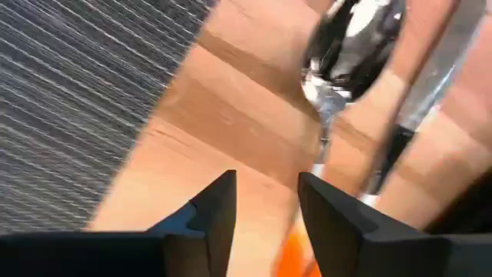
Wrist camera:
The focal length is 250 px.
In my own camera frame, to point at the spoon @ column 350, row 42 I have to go up.
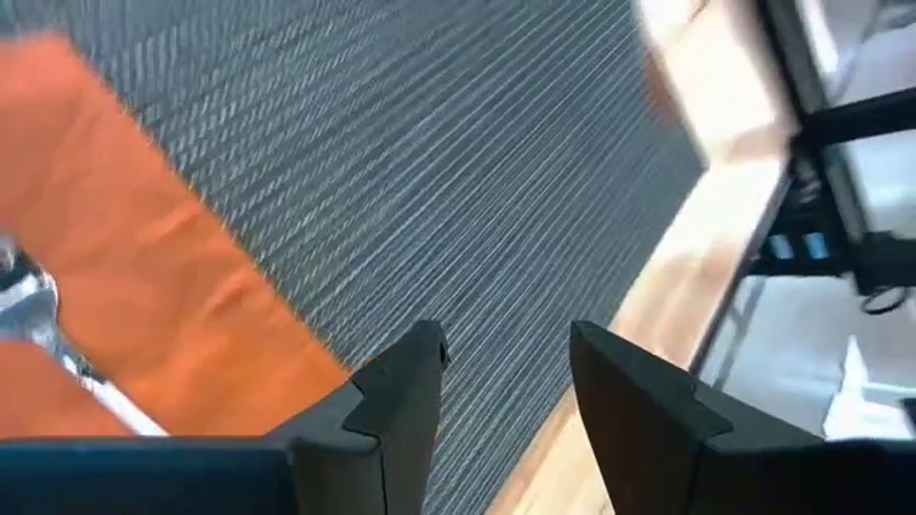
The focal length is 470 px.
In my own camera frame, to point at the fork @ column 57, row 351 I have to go down.
